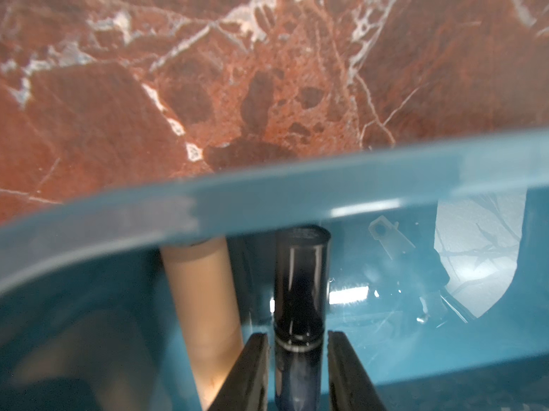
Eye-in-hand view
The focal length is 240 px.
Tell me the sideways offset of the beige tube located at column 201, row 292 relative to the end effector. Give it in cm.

left: 3.2

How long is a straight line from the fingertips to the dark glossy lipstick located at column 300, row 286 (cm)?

3.1

